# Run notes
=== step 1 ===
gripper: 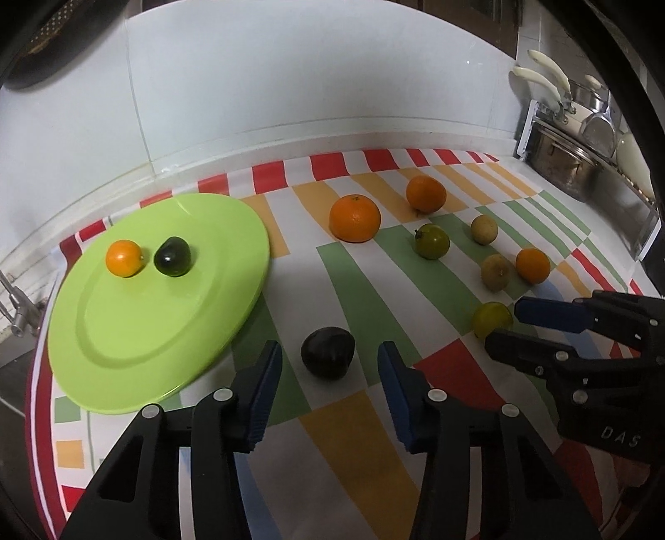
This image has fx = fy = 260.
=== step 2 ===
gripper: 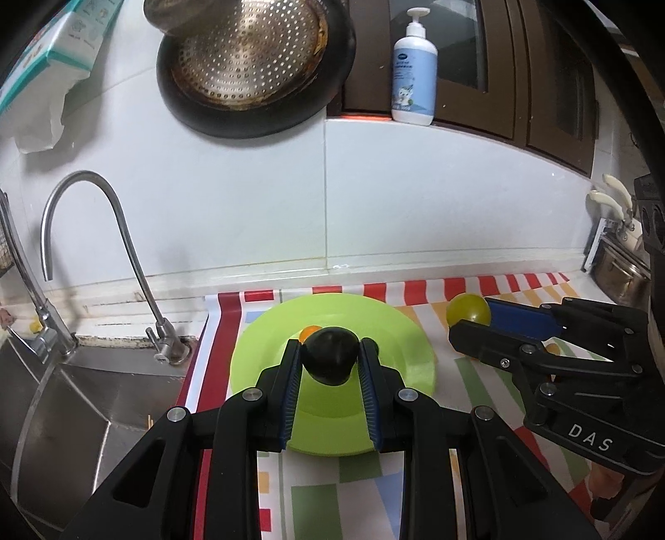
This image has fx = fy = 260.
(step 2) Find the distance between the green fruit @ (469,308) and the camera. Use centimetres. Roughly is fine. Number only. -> 13
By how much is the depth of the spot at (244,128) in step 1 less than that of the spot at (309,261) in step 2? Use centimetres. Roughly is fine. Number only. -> 11
